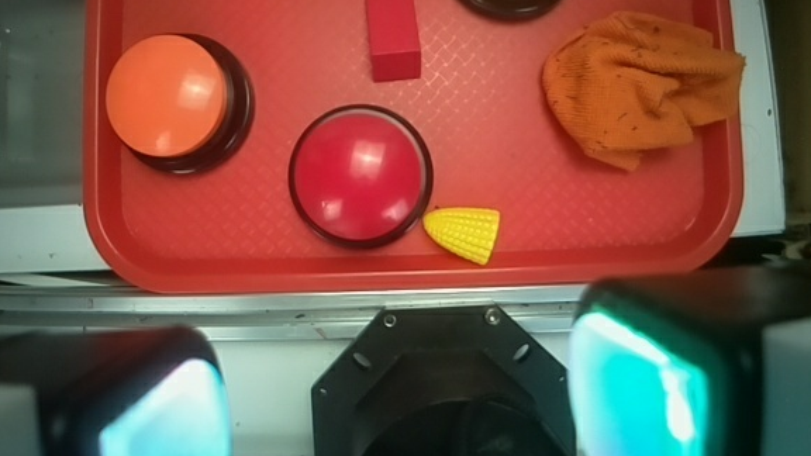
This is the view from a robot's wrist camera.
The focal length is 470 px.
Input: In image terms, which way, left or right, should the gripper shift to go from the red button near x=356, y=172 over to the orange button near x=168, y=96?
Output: left
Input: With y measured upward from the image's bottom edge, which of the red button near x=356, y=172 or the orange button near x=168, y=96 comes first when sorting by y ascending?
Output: the red button
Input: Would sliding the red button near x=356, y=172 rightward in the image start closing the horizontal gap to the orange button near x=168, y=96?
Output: no
